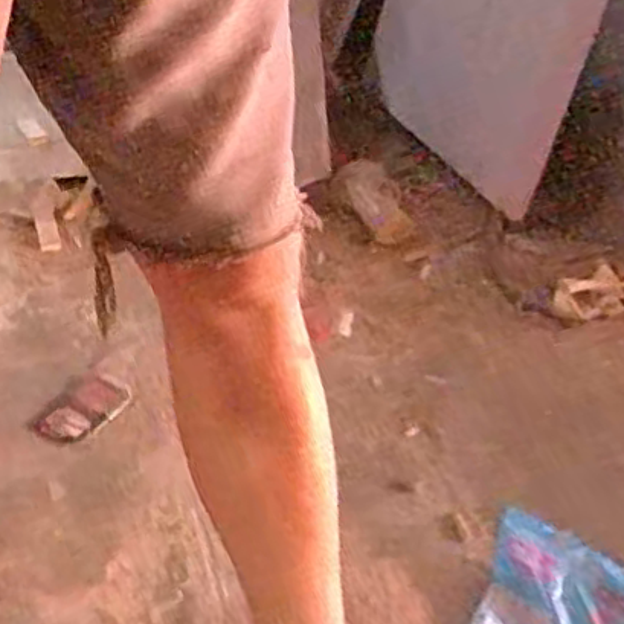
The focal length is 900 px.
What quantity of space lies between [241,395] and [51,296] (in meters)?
0.702

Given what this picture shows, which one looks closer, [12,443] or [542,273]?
[12,443]

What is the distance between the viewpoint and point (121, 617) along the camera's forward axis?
869mm

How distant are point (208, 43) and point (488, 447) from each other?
73.1 cm

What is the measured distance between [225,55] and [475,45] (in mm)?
1073

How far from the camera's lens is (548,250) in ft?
4.389

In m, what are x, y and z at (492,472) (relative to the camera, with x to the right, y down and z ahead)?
(0.184, 0.163, 1.055)

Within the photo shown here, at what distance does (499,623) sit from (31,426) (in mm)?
516

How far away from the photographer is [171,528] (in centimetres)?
94.3

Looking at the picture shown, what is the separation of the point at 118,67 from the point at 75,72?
1.15 inches

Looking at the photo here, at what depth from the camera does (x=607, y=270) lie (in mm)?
1257

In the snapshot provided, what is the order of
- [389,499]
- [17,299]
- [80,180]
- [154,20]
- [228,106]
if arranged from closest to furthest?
[154,20], [228,106], [389,499], [17,299], [80,180]

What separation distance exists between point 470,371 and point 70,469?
1.651ft

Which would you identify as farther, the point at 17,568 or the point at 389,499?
the point at 389,499

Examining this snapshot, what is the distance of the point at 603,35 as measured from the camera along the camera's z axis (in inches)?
49.52

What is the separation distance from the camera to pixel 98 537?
932mm

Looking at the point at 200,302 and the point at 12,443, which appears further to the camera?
the point at 12,443

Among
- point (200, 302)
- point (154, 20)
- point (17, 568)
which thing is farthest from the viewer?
point (17, 568)

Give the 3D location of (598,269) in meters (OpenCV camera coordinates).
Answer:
(0.363, -0.063, 1.254)

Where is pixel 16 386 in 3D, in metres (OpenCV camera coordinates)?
(-0.356, 0.091, 1.070)

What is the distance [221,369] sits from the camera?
0.567 m

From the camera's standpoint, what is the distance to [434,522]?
97.7cm

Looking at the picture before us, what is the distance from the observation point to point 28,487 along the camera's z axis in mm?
968
